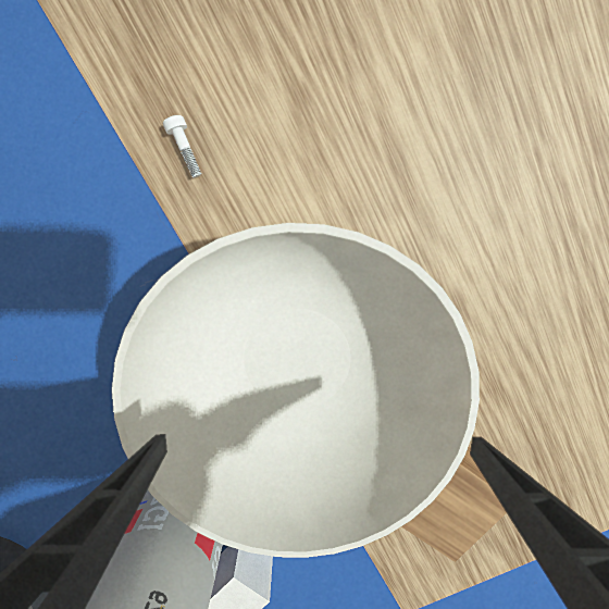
<question>how much left or right till im lined up with the bowl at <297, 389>
Measure in centimeters.</question>
<answer>0.8 cm left.</answer>
<question>what's the forward distance to the bolt from the fingertips along the tool axis
Measure in centimeters.</question>
<answer>7.2 cm.</answer>
<question>In the wrist camera, up or down from the end effector centerline, how far is the block at <241, 581> in centimeters?</question>
<answer>12.0 cm down.</answer>
<question>what is distance of the block at <241, 581> to the camera
Measure in centimeters.</question>
<answer>19.8 cm.</answer>
<question>left or right of the jaws: the block at <241, 581></question>
<answer>Left.</answer>
